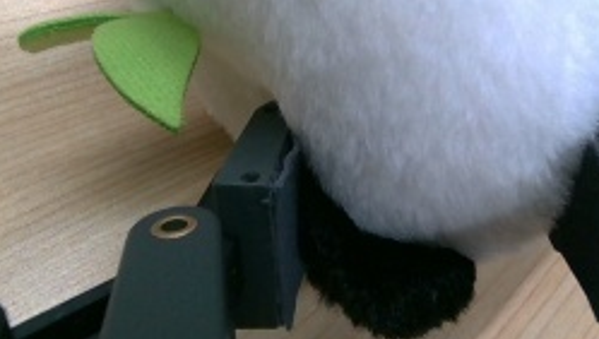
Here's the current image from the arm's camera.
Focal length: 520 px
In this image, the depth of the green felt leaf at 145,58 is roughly 9.2 cm.
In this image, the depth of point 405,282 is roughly 8.1 cm.
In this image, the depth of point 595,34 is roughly 7.1 cm.
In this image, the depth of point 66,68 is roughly 15.0 cm.
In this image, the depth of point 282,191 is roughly 7.6 cm.
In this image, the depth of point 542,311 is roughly 14.0 cm.
